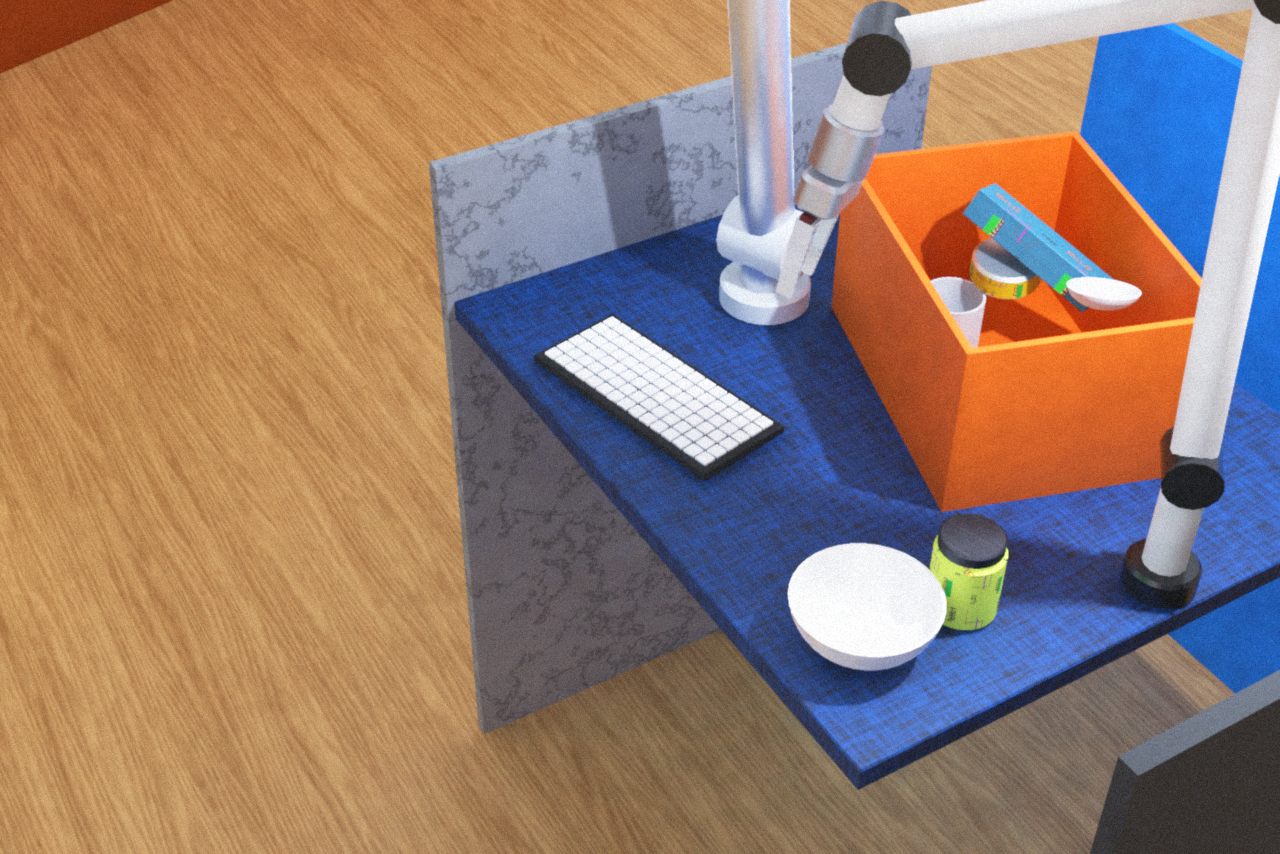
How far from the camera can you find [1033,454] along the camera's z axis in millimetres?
1825

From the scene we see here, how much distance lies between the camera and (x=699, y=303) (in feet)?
7.066

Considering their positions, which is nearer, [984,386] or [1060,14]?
[1060,14]

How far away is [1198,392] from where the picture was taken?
5.175 ft

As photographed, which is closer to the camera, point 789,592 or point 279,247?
point 789,592

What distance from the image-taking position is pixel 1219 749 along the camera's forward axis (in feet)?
4.005

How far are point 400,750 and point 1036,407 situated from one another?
1320 millimetres

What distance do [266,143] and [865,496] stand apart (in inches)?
105.25

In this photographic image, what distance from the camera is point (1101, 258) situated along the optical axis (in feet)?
6.635

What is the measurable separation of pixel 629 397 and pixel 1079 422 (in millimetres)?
520

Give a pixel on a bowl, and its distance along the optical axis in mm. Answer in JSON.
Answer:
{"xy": [866, 605], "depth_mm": 1731}

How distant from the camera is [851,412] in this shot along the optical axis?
198.4cm

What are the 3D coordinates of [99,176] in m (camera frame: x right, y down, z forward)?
(-1.303, -0.604, 4.014)

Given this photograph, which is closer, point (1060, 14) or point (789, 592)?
point (1060, 14)

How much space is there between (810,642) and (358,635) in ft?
4.577

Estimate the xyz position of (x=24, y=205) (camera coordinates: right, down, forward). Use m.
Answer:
(-1.447, -0.521, 3.913)

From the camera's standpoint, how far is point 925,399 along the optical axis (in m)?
1.851

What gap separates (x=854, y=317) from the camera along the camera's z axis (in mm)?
2061
